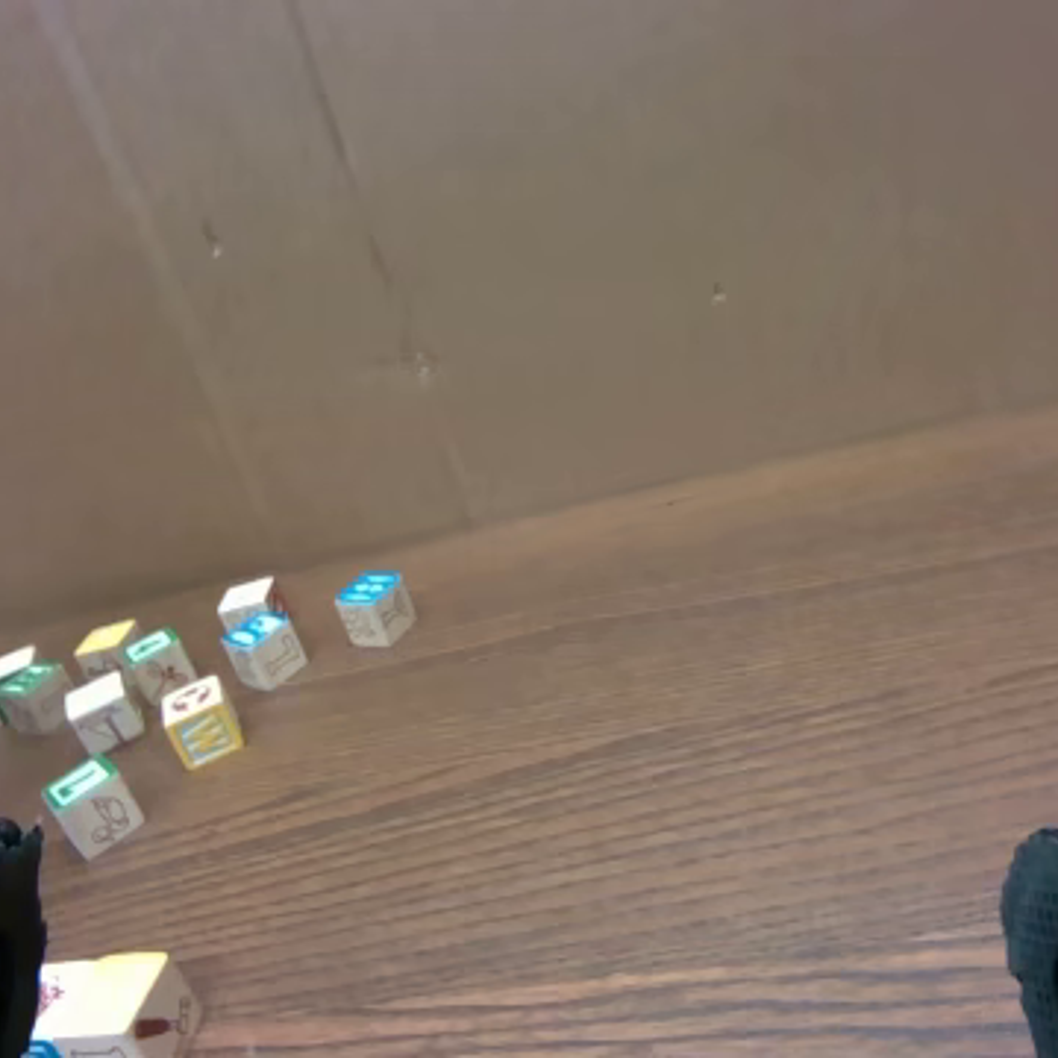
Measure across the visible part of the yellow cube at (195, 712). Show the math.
Physical size ≈ 3.9 cm
Edges: (183, 687), (217, 756)
Size in the image = √((217 − 183)² + (756 − 687)²) = 77 px
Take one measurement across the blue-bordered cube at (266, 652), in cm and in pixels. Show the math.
Physical size ≈ 4.0 cm
Edges: (249, 618), (281, 681)
Size in the image = √((281 − 249)² + (681 − 618)²) = 71 px
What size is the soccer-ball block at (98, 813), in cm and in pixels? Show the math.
Physical size ≈ 4.0 cm
Edges: (71, 771), (117, 843)
Size in the image = √((117 − 71)² + (843 − 771)²) = 85 px
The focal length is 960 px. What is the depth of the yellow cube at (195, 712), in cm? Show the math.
Depth = focal length × physical size / size in the image = 960 × 3.9 / 77 = 48.6 cm
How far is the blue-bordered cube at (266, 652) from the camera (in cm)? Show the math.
Depth = focal length × physical size / size in the image = 960 × 4.0 / 71 = 54.1 cm
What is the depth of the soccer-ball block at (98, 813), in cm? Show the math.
Depth = focal length × physical size / size in the image = 960 × 4.0 / 85 = 45.2 cm
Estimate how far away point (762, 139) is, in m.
0.53
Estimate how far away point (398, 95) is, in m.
0.54
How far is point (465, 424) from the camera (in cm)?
62.8
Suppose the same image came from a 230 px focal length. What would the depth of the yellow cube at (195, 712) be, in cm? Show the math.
Depth = focal length × physical size / size in the image = 230 × 3.9 / 77 = 11.6 cm
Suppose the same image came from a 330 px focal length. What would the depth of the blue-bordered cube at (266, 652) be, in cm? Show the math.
Depth = focal length × physical size / size in the image = 330 × 4.0 / 71 = 18.6 cm
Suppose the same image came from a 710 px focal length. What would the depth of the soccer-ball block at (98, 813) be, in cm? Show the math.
Depth = focal length × physical size / size in the image = 710 × 4.0 / 85 = 33.4 cm
